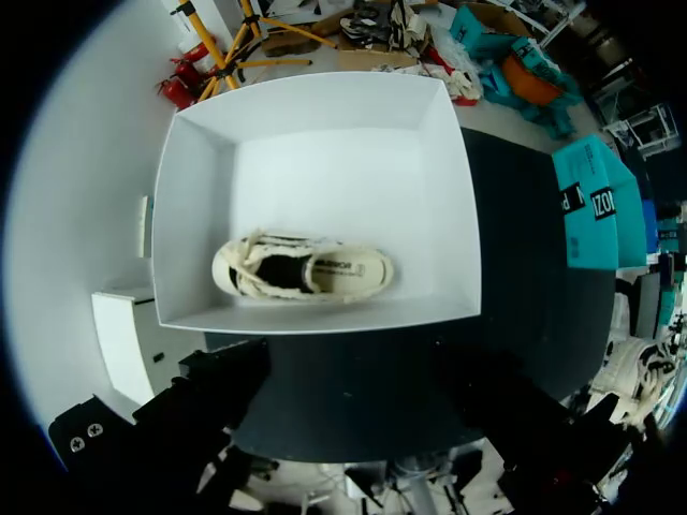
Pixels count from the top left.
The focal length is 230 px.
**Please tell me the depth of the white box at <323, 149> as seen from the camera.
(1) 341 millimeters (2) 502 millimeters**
1

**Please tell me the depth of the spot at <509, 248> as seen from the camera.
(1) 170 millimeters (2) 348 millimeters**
2

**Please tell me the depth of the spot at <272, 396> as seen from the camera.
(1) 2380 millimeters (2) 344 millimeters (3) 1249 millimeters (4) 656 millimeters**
2

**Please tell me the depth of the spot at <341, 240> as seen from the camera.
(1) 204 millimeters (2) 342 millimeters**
2

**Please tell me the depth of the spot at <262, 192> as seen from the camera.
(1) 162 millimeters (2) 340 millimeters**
2

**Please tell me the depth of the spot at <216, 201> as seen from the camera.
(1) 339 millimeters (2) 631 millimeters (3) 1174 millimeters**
1

